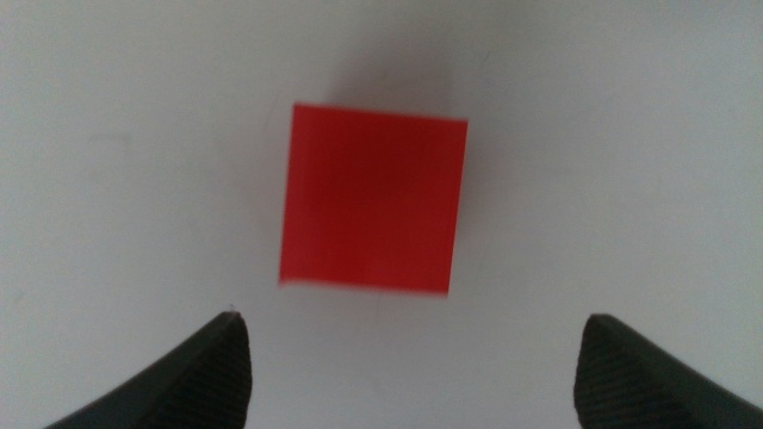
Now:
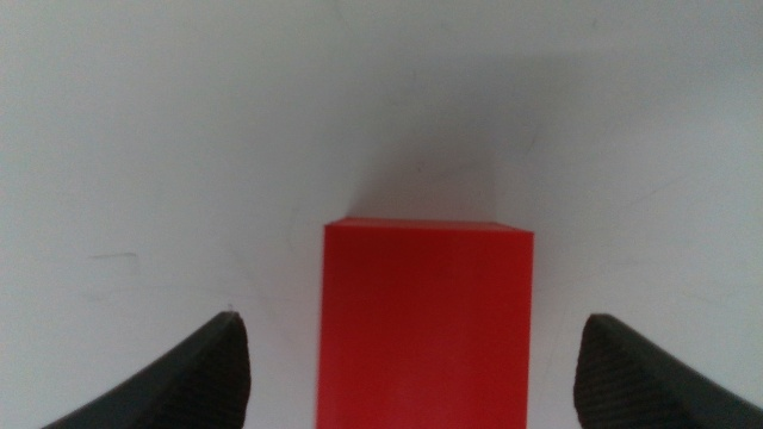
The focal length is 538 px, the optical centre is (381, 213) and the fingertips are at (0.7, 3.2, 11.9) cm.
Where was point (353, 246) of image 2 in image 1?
[318, 126]
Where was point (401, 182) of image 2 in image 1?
[367, 86]
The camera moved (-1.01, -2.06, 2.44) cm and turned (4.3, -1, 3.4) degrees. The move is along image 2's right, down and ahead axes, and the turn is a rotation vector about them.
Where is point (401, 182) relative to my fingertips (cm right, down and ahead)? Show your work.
Match in image 1: (367, 86)
Lens distortion: small
With the camera's turn undone = (367, 86) rotated by (-4.3, 1, -3.4) degrees = (370, 129)
Parallax in y = 129 - 182 = -53 px
Pixels from centre = 129 - 213 = -84 px
Depth = (focal length × move down - pixels from centre × move ahead) / parallax = (538 × (-2.06) - (-84) × 2.44) / (-53) = (-1108.28 - (-204.96)) / (-53) = -903.32 / (-53) = 17.0 cm
Right of the camera = (x - centre x) × depth / focal length = (401 - 381) × 17.0 / 538 = 0.6 cm
Down from the camera = (y - centre y) × depth / focal length = (182 - 213) × 17.0 / 538 = -1.0 cm
Offset = (right, down, depth) - fingertips = (0.6, -1.0, 17.0) - (0.7, 3.2, 11.9) = (-0.1, -4.2, 5.1) cm
Between the fingers? no
